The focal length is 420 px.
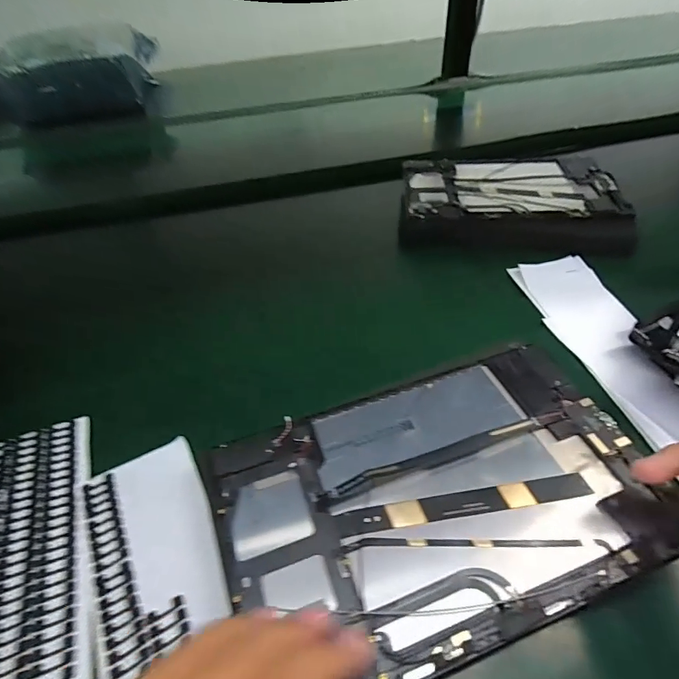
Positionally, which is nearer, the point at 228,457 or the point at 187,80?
the point at 228,457

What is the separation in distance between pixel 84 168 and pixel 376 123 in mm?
611

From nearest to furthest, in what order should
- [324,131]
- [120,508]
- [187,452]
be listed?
1. [120,508]
2. [187,452]
3. [324,131]

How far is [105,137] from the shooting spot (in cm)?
86.3

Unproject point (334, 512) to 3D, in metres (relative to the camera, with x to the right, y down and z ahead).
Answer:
(-0.002, 0.096, 0.230)

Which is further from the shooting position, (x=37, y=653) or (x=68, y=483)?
(x=68, y=483)

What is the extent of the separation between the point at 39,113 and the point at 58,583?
873 mm

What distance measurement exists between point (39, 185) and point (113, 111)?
205 mm

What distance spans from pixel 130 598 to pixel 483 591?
18.7cm

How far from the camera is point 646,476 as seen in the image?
0.650 ft

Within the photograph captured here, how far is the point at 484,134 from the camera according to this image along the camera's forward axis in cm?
214.0

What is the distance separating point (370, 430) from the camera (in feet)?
0.875

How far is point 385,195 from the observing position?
50.3 cm

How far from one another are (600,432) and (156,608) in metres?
0.272

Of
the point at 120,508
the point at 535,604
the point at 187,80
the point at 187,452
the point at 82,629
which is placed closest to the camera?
the point at 535,604

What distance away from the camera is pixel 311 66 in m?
0.844

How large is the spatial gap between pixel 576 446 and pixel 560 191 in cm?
35.5

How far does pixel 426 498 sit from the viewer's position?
23.3 cm

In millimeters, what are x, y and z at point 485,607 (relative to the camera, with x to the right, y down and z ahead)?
(69, 127, 194)

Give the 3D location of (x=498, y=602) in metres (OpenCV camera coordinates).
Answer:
(0.076, 0.125, 0.194)

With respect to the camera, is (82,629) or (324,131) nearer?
(82,629)

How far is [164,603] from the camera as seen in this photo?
0.731ft

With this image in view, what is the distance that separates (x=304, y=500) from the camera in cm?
23.7
